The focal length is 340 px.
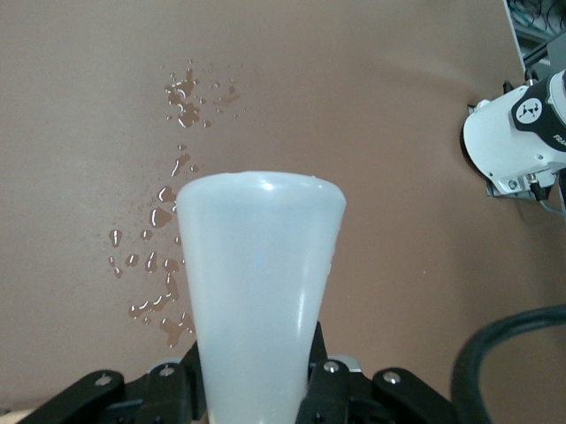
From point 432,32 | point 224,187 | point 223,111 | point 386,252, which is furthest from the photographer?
point 432,32

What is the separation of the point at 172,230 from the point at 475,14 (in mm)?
807

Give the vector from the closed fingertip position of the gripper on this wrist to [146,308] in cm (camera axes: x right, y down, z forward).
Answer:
(-13.9, 4.3, 20.4)

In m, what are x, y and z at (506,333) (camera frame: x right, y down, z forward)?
(0.329, 0.179, 0.503)

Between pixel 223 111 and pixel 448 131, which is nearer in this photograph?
pixel 223 111

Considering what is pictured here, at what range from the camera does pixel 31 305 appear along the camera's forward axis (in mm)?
333

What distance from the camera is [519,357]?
21.02 inches

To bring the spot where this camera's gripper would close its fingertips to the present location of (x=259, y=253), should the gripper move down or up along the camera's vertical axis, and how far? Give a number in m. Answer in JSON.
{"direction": "up", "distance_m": 0.046}

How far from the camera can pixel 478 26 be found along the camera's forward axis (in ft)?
2.450

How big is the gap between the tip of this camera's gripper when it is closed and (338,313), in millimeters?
301

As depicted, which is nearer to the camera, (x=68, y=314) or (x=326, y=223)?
(x=326, y=223)

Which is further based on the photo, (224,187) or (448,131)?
(448,131)

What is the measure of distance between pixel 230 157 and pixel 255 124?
0.064 metres

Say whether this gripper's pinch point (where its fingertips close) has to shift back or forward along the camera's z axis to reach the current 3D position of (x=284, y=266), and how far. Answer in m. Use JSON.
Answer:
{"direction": "back", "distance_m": 0.042}

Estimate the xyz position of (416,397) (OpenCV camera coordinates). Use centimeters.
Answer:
(3.8, 5.3, 9.9)

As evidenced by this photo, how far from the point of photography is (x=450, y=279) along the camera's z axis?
529mm

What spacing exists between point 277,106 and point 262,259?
41.8cm

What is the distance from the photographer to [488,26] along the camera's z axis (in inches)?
30.02

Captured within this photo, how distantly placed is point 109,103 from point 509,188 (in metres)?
0.650

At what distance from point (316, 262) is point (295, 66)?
47.4 centimetres

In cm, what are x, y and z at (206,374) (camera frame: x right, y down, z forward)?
(-2.9, 5.8, 12.4)

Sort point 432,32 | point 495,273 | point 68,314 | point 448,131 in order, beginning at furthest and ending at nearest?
1. point 432,32
2. point 448,131
3. point 495,273
4. point 68,314

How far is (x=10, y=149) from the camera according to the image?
1.188ft

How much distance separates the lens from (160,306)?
373 mm

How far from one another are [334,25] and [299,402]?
615 mm

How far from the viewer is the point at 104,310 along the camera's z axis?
354 millimetres

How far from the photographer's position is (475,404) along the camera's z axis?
99 millimetres
